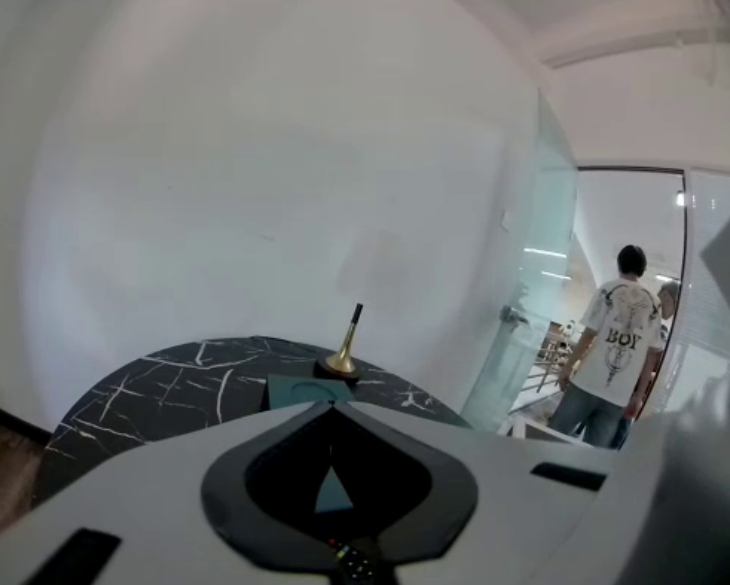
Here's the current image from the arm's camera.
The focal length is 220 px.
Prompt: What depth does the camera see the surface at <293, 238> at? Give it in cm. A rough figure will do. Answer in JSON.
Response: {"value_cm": 60}

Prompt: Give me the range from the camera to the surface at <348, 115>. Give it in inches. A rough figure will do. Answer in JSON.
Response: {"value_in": 23}

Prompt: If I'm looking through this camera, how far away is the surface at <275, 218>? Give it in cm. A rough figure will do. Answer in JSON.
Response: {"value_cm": 56}

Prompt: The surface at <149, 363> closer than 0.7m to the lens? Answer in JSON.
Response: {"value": true}

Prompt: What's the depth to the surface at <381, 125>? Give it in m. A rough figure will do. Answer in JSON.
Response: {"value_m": 0.63}

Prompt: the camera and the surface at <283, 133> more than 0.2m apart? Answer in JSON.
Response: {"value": true}

